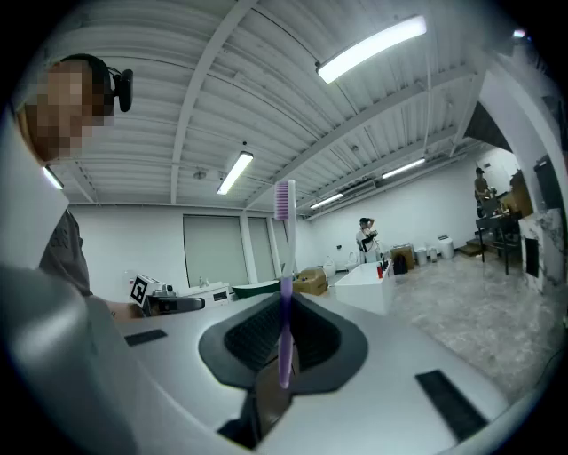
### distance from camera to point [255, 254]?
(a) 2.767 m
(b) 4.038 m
b

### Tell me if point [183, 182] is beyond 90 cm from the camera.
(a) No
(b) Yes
b

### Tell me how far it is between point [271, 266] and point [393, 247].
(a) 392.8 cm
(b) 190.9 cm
a

